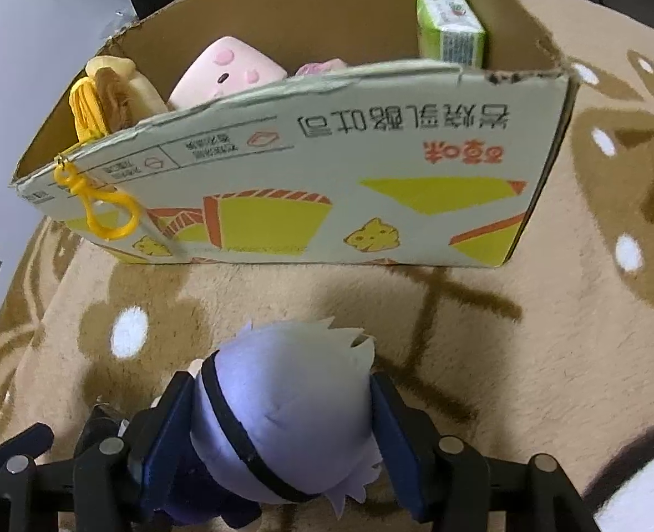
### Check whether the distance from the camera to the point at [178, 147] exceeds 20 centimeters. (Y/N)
N.

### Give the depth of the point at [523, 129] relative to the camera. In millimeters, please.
It's about 75 millimeters away.

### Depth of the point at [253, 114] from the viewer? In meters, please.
I'd estimate 0.08 meters.

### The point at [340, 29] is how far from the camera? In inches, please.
Around 7 inches.

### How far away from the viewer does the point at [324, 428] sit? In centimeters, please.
Its depth is about 10 centimeters.

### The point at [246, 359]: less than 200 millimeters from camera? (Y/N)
Y.

